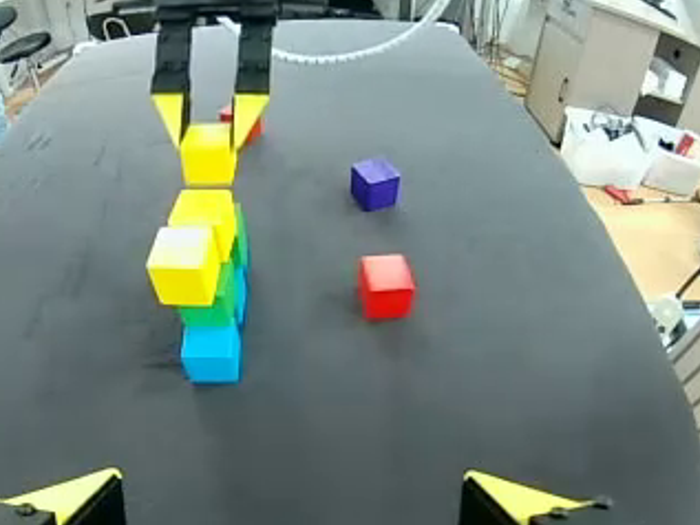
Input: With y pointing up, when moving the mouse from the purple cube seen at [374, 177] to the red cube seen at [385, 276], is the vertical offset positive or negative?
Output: negative
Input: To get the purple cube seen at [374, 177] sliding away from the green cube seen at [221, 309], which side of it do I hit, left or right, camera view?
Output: left
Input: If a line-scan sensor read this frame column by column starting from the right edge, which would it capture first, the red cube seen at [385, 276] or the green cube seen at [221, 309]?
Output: the red cube
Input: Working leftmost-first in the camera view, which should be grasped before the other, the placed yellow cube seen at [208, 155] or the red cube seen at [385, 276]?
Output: the placed yellow cube
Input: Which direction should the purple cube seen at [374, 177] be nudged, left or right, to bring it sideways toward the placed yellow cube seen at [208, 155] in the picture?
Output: left
